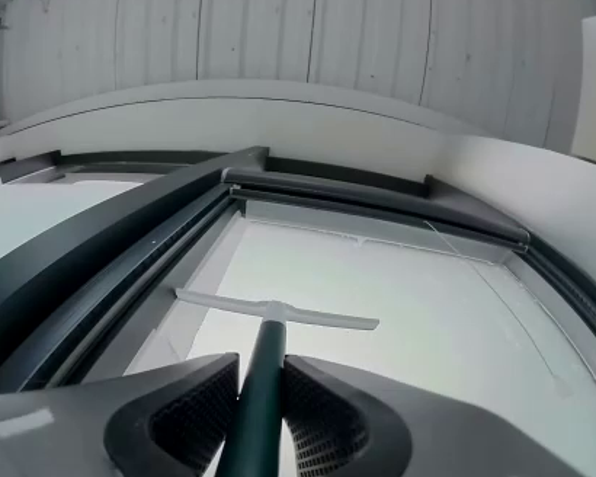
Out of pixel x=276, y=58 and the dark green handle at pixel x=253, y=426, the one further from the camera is pixel x=276, y=58.
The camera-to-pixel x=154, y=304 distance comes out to 18.7 cm.
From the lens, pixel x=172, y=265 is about 22.2 cm away.
